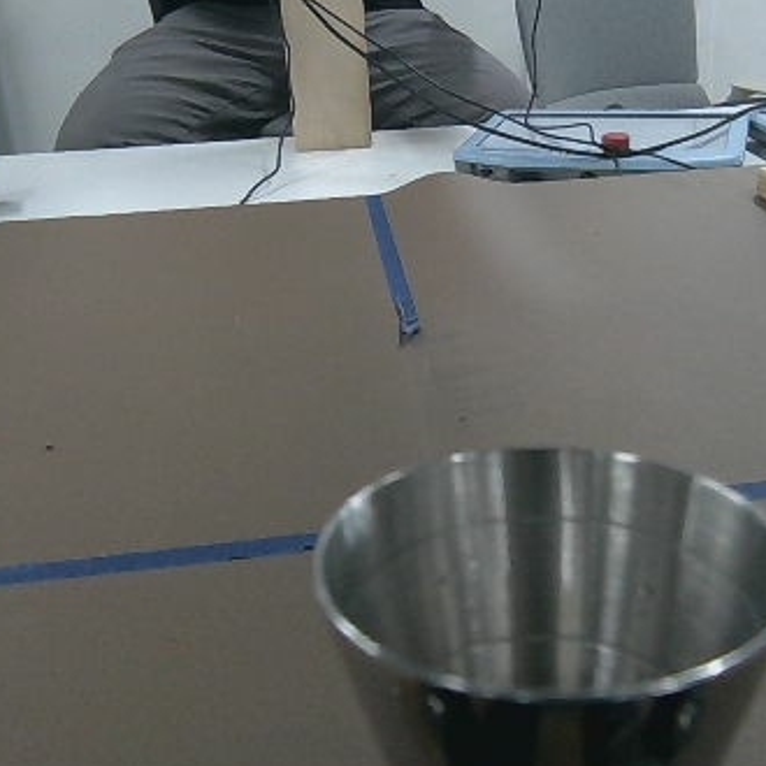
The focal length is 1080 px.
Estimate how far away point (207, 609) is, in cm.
30.9
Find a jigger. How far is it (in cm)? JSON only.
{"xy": [560, 618], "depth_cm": 22.5}
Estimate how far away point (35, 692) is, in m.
0.280
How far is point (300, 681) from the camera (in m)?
0.280
